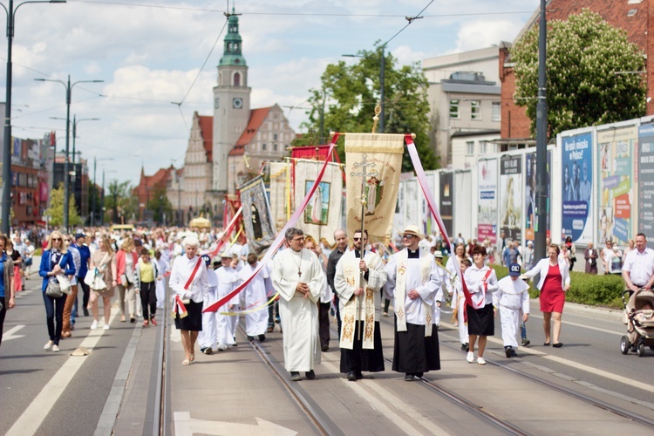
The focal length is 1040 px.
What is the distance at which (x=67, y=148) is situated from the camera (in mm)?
50094

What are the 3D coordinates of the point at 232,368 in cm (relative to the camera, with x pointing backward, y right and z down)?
(-1316, -120, 191)

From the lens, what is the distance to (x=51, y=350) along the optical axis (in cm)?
1505

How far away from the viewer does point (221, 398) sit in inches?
413

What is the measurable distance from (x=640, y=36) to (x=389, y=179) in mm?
40996

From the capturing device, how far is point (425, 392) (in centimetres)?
1084

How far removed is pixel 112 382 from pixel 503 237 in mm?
27267

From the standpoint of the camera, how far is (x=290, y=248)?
11.8 metres

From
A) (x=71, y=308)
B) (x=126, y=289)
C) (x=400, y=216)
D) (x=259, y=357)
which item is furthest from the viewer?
(x=400, y=216)

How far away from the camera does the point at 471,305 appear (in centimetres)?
1348

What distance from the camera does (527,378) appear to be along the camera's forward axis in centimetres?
1214

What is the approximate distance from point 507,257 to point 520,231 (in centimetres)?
247

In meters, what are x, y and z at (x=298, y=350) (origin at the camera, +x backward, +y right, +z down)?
(-11.69, -0.32, 1.50)

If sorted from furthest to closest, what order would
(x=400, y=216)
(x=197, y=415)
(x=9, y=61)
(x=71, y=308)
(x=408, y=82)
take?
1. (x=408, y=82)
2. (x=400, y=216)
3. (x=9, y=61)
4. (x=71, y=308)
5. (x=197, y=415)

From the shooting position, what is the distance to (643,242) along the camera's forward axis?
15.8 meters

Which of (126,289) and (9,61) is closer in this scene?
(126,289)

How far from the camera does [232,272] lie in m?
16.4

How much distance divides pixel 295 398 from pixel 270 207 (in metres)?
11.6

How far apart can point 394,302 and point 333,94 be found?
55.9m

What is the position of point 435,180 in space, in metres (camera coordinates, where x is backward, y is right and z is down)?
(-51.12, 5.35, -1.83)

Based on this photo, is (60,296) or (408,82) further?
(408,82)

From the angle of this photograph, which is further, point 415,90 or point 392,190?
point 415,90

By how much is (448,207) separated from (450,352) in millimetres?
34127
